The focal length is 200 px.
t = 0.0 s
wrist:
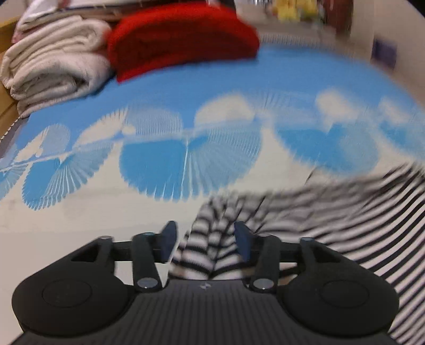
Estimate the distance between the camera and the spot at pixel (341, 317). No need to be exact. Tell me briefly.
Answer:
Roughly 4 cm.
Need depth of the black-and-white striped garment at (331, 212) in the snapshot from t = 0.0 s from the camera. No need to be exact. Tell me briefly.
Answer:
22 cm.
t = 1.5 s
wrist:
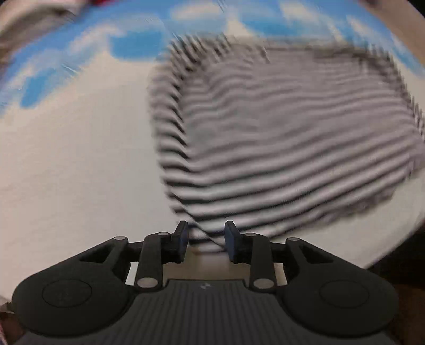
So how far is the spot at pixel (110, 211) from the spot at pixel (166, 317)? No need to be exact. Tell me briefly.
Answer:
They're about 18 cm apart.
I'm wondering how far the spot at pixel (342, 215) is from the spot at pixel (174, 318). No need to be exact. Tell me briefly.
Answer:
It's about 20 cm.
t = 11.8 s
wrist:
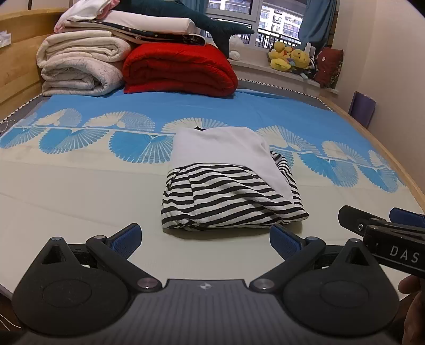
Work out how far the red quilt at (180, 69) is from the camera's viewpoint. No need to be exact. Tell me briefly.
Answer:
Somewhere near 82 cm.
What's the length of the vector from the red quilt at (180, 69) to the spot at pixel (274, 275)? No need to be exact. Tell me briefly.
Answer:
roughly 94 cm
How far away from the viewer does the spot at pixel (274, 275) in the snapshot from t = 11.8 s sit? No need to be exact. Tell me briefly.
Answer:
Roughly 6 cm.
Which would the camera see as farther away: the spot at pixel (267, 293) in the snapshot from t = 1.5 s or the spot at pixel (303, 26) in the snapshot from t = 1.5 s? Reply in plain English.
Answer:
the spot at pixel (303, 26) in the snapshot from t = 1.5 s
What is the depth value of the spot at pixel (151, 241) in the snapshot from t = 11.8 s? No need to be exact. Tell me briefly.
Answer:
Maybe 31 cm.
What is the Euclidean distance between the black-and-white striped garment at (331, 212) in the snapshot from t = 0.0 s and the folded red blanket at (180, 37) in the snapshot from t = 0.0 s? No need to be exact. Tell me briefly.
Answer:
roughly 67 cm
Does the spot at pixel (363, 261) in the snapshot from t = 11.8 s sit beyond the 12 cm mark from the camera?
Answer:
No.
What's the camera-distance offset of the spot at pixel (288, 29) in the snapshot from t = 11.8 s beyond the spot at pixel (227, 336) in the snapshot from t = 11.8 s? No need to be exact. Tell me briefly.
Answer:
Estimated 161 cm.
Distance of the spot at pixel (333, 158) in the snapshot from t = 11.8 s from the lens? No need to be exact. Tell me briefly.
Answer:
Depth: 63 cm.
